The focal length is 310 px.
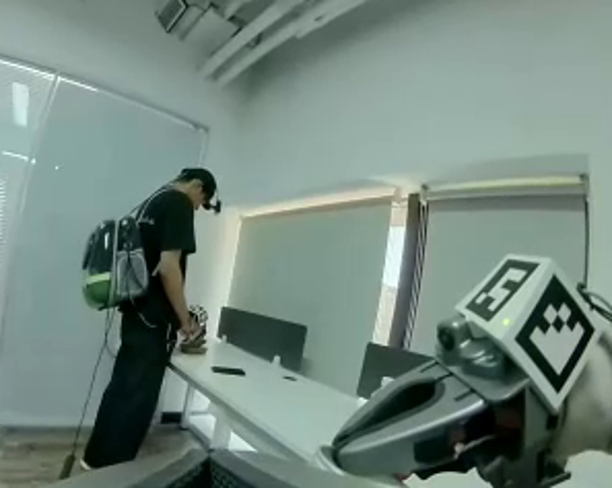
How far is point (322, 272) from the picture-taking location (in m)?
1.865

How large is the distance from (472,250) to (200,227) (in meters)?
1.778

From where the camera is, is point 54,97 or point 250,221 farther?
point 250,221

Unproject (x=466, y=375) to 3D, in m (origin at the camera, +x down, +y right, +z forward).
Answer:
(0.089, 0.121, 0.215)

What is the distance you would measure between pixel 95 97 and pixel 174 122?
0.603m

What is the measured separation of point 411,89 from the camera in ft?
5.366

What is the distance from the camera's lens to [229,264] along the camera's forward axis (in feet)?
8.081

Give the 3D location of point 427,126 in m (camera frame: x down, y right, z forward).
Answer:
(-0.557, 0.587, 1.525)

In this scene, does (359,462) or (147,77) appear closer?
(359,462)

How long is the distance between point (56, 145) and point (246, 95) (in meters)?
1.667

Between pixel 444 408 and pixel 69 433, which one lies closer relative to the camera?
pixel 444 408

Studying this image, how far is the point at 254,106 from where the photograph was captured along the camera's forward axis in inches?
103.00

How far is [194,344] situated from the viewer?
1.468m

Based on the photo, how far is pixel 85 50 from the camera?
1.716 metres

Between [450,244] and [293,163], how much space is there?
42.46 inches

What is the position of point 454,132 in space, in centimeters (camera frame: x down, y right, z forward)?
(-50.0, 67.2, 142.6)

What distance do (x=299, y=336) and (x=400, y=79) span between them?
57.69 inches

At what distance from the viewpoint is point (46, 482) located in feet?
2.811

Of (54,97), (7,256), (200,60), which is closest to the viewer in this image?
(7,256)

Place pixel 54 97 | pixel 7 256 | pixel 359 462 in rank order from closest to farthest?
pixel 359 462
pixel 7 256
pixel 54 97

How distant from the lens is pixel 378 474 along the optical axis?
0.186 m

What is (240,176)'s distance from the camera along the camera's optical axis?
2.480 metres

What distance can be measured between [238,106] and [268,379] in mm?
2276
